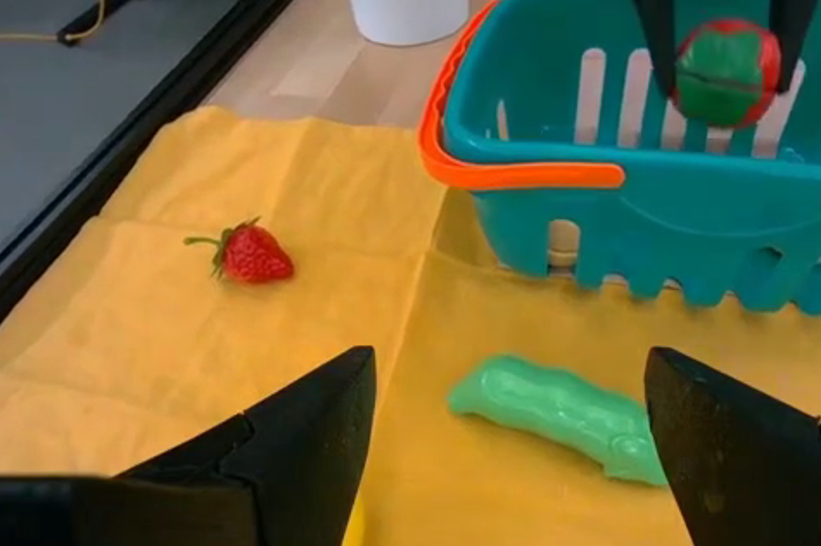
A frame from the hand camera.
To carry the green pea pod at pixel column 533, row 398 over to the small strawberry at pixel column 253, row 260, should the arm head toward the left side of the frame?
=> Yes.
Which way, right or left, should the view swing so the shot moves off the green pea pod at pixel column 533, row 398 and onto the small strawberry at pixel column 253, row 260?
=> Left.
